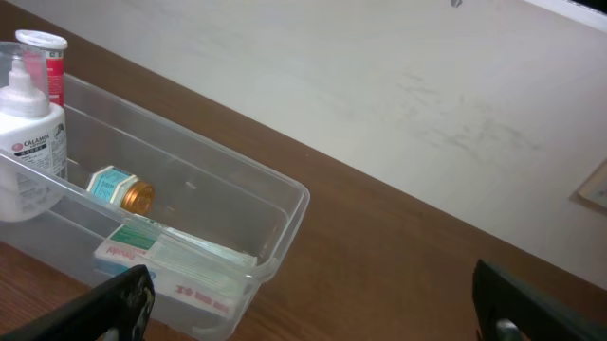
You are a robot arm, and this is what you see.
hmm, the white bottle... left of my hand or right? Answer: Left.
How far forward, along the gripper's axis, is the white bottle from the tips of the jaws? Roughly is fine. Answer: Roughly 154 mm.
